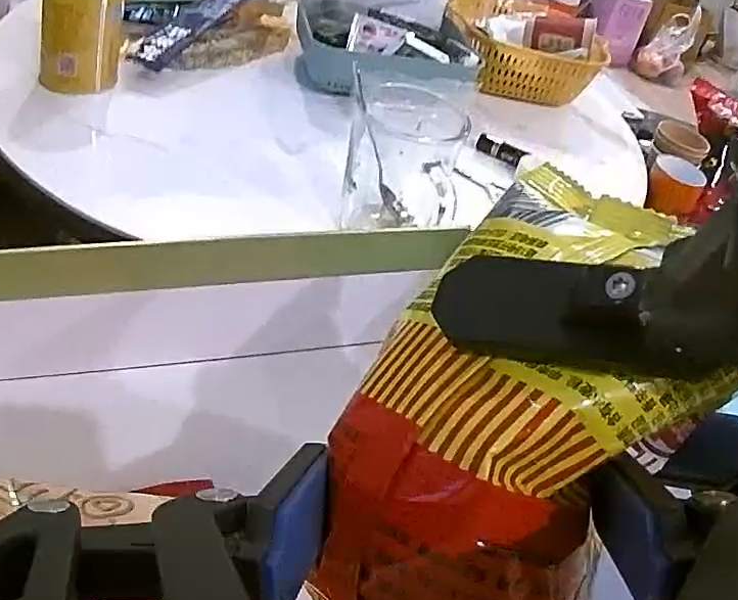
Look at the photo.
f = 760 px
Taking depth into account, what's the distance between the spot at 231,348 and the spot at 624,62, in cm? -> 208.6 cm
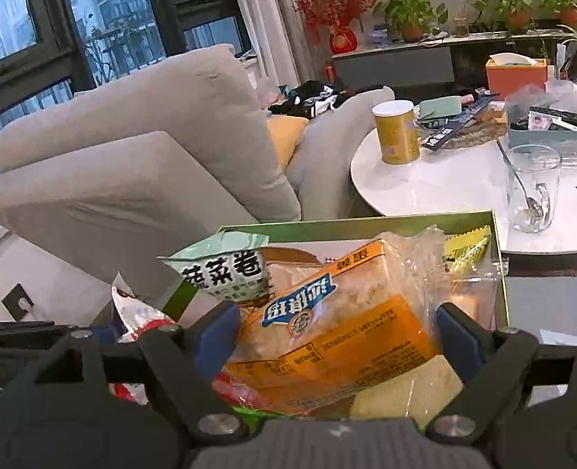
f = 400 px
Taking depth into account, what's the distance between the spot at 118,195 and the spot at 390,122, in cm? -> 49.5 cm
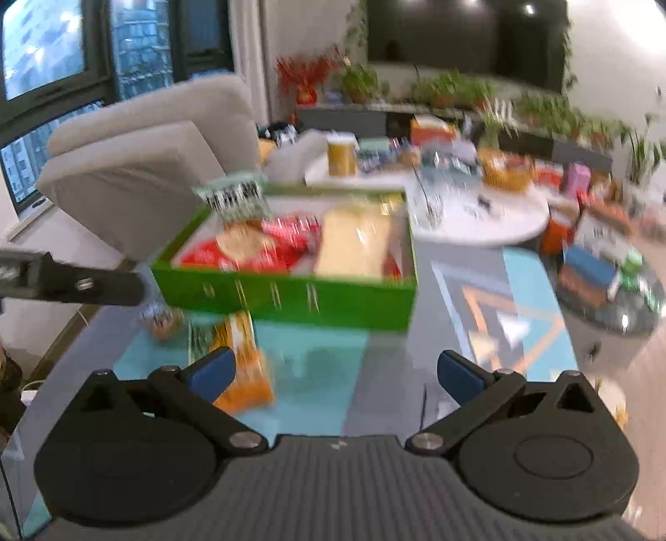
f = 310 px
Taking depth into account, what's the distance between the spot at 478,157 and the spot at 363,425, in cm? -> 86.2 cm
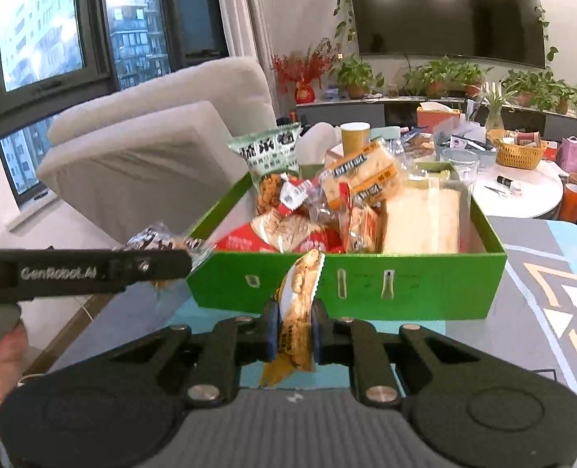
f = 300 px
Taking depth into account, what's the distance between the spot at 439,166 and the spot at 202,149, in cm? -> 32.5 cm
